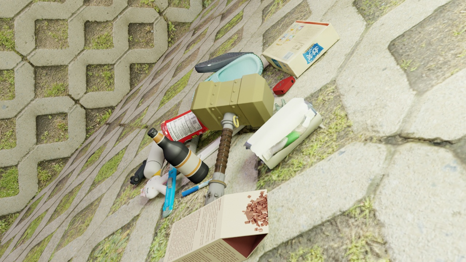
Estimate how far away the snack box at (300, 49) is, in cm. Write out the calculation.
Endpoints: (279, 69), (328, 23)
Actual size ≈ 19.3 cm
Size in pixels = √((328 - 279)² + (69 - 23)²) = 67 px
Focal length ≈ 330 px
Distance from the camera = focal length · actual size / size in pixels = 330 · 19.3 / 67 = 95.1 cm
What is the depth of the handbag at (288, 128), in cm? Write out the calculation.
Endpoints: (256, 156), (311, 105)
Actual size ≈ 14.5 cm
Size in pixels = √((311 - 256)² + (156 - 105)²) = 75 px
Distance from the camera = focal length · actual size / size in pixels = 330 · 14.5 / 75 = 63.8 cm
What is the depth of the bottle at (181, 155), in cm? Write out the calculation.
Endpoints: (149, 130), (204, 178)
Actual size ≈ 18.4 cm
Size in pixels = √((204 - 149)² + (178 - 130)²) = 73 px
Distance from the camera = focal length · actual size / size in pixels = 330 · 18.4 / 73 = 83.2 cm
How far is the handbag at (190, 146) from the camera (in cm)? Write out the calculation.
Endpoints: (161, 173), (200, 137)
Actual size ≈ 16.4 cm
Size in pixels = √((200 - 161)² + (173 - 137)²) = 53 px
Distance from the camera = focal length · actual size / size in pixels = 330 · 16.4 / 53 = 102.1 cm
